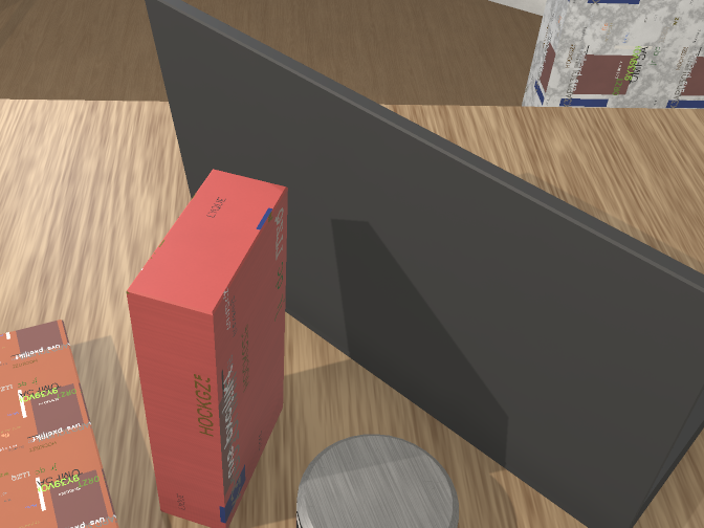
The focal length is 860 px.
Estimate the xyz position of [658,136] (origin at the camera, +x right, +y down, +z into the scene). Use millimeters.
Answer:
(274, -114, 776)

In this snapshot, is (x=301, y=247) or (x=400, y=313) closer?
(x=400, y=313)

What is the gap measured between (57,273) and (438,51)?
227.6cm

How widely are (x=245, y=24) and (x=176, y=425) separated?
2.518 metres

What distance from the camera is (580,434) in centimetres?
43.1

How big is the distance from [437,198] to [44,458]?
0.833 ft

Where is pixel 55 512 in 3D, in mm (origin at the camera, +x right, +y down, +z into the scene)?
(-152, 127, 439)

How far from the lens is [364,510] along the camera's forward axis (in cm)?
44.3

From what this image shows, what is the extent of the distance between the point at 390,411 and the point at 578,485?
12.4cm

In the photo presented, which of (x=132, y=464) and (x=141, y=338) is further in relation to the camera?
(x=132, y=464)

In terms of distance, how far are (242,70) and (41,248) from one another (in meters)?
0.259

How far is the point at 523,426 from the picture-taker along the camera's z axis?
46.4 cm

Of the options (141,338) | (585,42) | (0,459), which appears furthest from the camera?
(585,42)

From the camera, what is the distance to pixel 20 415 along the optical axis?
481mm

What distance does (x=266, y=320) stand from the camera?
17.13 inches

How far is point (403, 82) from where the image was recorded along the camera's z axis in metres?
2.575

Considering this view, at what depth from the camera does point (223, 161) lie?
51.5 centimetres

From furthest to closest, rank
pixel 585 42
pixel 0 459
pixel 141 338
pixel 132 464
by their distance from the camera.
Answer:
pixel 585 42 → pixel 132 464 → pixel 0 459 → pixel 141 338

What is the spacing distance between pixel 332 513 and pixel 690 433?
9.07 inches

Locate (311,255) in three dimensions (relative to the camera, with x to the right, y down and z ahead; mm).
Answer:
(-24, -5, 511)

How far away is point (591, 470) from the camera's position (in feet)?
1.459

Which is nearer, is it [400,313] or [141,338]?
[141,338]

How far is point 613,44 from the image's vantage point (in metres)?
1.712
